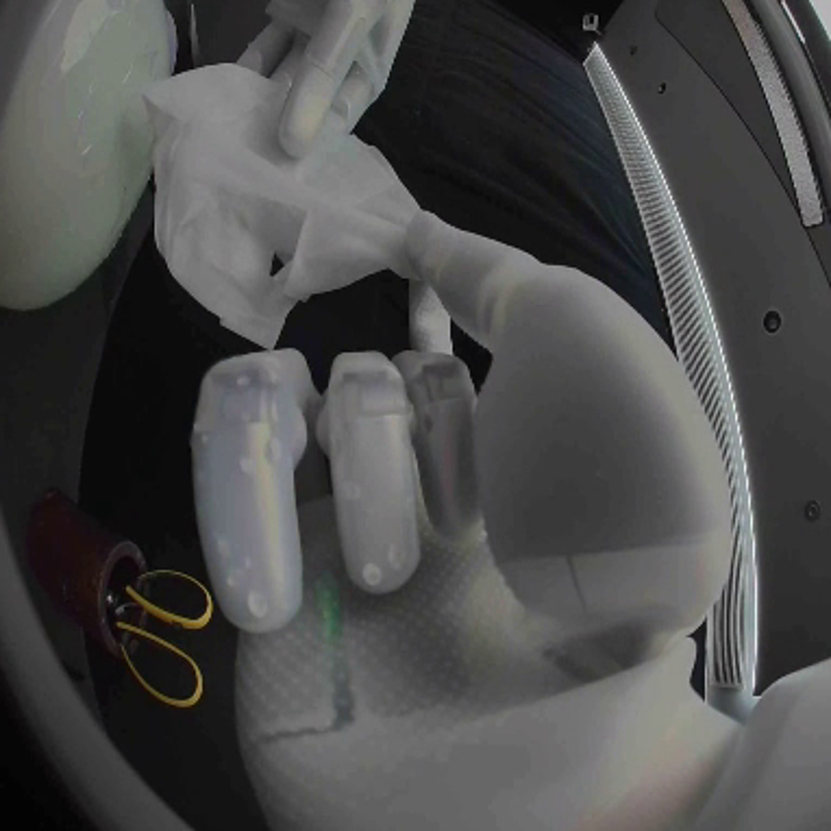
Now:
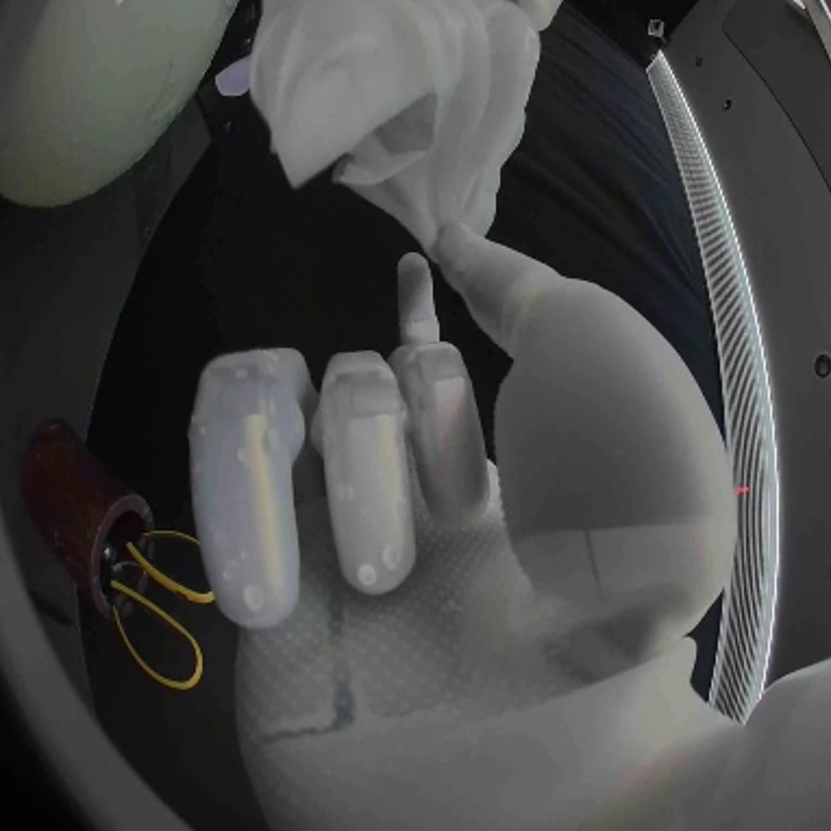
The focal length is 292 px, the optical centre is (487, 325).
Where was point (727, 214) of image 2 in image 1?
[668, 193]
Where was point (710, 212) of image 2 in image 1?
[652, 192]
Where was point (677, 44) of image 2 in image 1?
[611, 36]
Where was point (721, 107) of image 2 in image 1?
[656, 91]
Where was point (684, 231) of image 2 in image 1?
[628, 217]
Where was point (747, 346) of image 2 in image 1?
[696, 314]
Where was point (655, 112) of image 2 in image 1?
[594, 103]
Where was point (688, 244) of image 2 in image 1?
[633, 229]
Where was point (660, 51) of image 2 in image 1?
[595, 43]
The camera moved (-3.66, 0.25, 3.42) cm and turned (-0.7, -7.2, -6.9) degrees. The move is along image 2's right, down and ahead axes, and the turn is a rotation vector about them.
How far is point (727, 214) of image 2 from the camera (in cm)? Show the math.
In image 1: (668, 193)
Lens distortion: too large to triangulate
Depth ≈ 123.7 cm
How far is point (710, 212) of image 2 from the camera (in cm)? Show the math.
In image 1: (652, 192)
Lens distortion: too large to triangulate
Depth ≈ 134.3 cm
